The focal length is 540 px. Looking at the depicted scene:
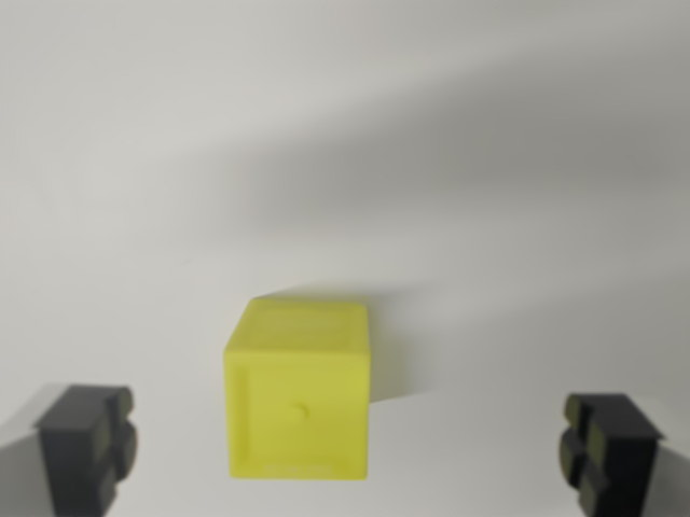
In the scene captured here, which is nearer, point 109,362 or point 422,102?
point 422,102

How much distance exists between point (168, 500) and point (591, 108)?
0.27 metres

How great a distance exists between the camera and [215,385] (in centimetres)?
25.7

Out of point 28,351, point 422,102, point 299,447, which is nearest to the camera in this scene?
point 299,447

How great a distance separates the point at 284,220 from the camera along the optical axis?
0.24 metres

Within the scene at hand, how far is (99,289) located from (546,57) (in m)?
0.21

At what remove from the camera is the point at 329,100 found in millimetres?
223

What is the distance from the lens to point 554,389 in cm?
25.6

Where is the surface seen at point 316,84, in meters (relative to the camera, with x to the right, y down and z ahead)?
(-0.015, -0.071, 0.222)

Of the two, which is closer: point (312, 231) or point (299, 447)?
point (299, 447)

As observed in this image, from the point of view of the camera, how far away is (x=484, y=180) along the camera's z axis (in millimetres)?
231

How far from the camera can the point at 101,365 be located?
0.26 meters

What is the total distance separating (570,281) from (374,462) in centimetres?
12.6

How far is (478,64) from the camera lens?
8.63 inches

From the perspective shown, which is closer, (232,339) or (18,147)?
(232,339)

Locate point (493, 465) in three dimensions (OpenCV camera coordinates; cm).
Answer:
(6.8, 10.0, 26.6)

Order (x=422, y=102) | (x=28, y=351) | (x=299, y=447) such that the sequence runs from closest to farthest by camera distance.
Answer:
(x=299, y=447) → (x=422, y=102) → (x=28, y=351)

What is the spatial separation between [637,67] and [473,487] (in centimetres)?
20.3

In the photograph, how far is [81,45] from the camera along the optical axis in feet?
0.72

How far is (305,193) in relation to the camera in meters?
0.23

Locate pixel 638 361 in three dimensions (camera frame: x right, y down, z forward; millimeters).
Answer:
(130, 46, 251)

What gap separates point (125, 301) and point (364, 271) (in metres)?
0.11

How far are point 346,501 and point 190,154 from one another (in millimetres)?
182
